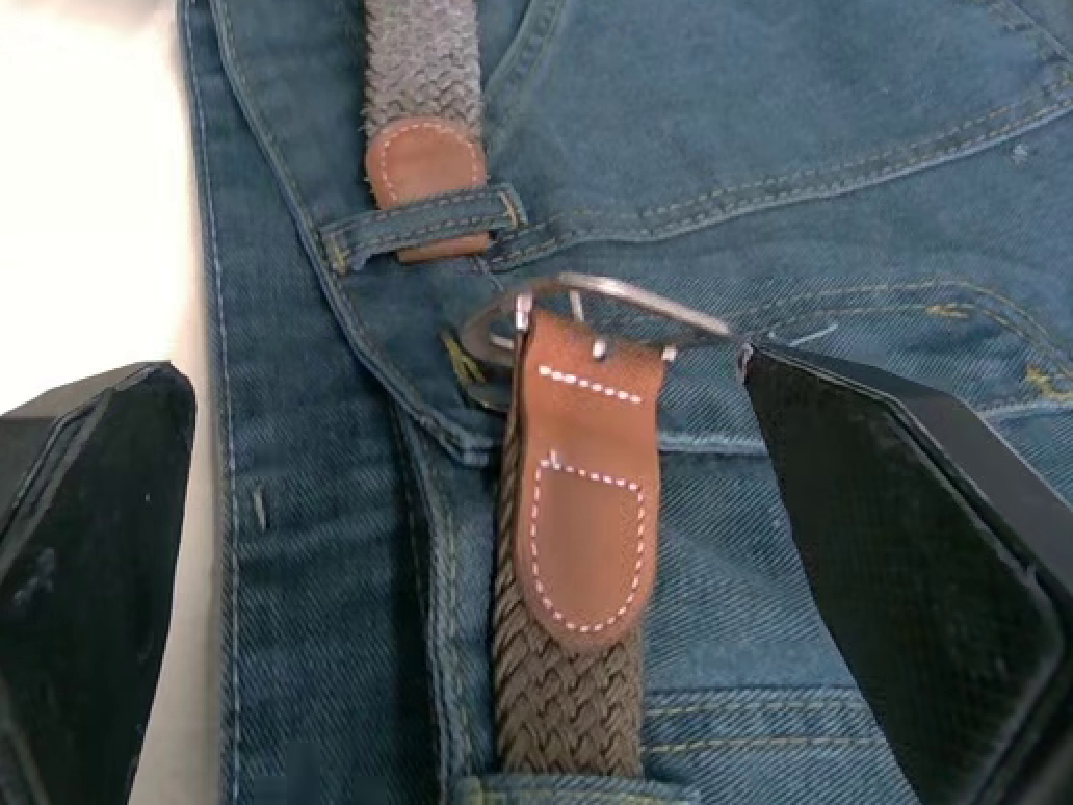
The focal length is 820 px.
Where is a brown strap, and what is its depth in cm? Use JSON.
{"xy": [579, 491], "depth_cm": 13.7}
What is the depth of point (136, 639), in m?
0.077
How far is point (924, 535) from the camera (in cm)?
6.7
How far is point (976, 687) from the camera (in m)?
0.062
